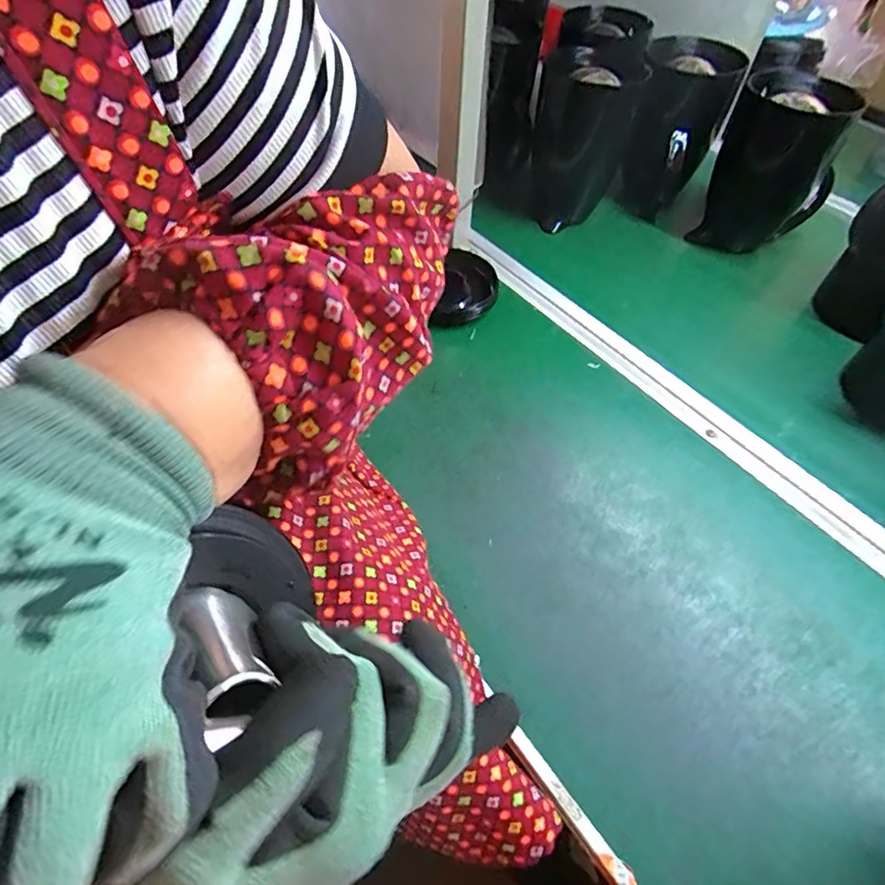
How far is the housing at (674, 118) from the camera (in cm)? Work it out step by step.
Opposite edges: (713, 39), (632, 214)
Real size ≈ 26.9 cm
Size in pixels = √((713 - 632)² + (214 - 39)²) = 193 px
Focal length ≈ 530 px
Depth = focal length × real size / size in pixels = 530 × 26.9 / 193 = 73.9 cm
